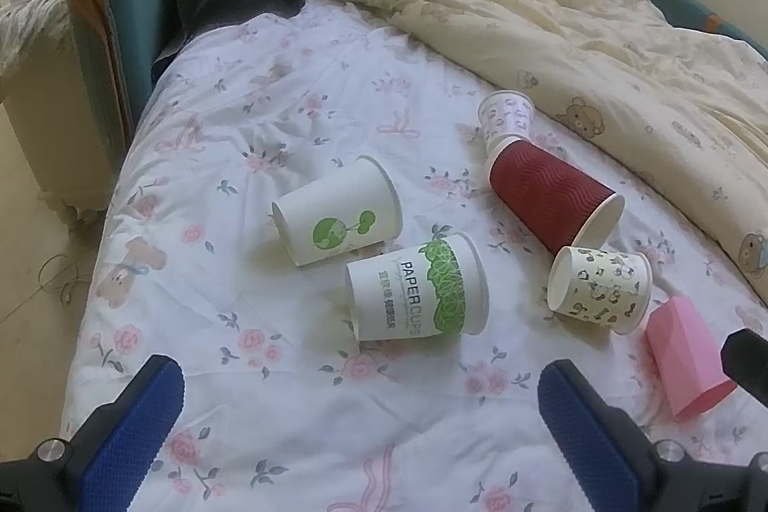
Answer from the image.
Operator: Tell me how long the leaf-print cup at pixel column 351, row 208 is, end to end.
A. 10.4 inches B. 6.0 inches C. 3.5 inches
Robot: C. 3.5 inches
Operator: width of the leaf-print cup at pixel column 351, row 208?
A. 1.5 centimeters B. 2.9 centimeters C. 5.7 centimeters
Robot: C. 5.7 centimeters
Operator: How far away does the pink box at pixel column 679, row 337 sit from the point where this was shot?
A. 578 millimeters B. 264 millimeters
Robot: B. 264 millimeters
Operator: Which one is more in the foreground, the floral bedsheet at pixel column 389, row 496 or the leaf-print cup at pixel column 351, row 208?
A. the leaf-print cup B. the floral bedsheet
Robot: B. the floral bedsheet
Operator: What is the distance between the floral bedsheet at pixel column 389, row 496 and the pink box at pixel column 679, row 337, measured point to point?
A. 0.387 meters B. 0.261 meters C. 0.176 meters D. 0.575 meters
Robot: B. 0.261 meters
